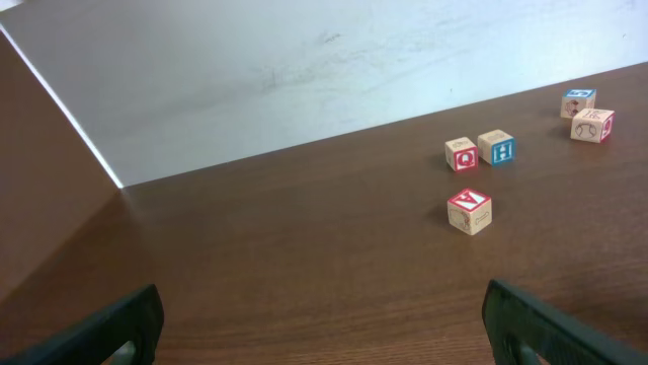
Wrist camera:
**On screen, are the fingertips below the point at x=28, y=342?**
No.

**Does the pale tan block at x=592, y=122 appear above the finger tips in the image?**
Yes.

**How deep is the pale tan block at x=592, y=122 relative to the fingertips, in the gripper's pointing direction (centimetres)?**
About 30.8cm along the axis.

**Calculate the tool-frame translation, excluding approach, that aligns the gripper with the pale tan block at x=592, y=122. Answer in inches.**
You'd move 12.5in to the right and 1.3in down.

